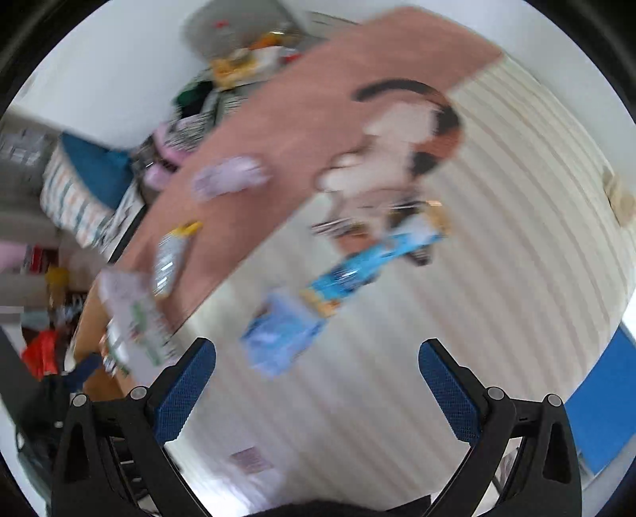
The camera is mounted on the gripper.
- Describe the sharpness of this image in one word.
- Blurry
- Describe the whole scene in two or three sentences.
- A wide-angle view looks down on a bed with a cream ribbed cover and a pink section, where a calico-coloured cat lies near some shiny blue packaging. Other packages and a crumpled lilac item are scattered on the bed, with more clutter along the left side. Two dark gripper fingers with blue pads reach in from the bottom.
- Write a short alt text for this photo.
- Robot gripper above a cluttered bed with a cat
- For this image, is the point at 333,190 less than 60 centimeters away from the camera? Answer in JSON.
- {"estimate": true}
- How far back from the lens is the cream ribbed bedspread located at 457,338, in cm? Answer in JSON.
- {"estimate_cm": 22.9}
